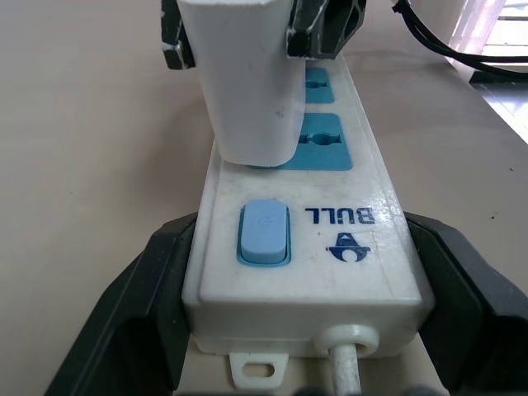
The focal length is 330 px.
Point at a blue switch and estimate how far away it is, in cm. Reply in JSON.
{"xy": [265, 222], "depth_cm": 8.2}
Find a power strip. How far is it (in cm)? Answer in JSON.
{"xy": [351, 285], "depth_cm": 7.4}
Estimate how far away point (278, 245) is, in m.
0.077
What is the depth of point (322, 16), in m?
0.066
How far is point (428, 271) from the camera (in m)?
0.077
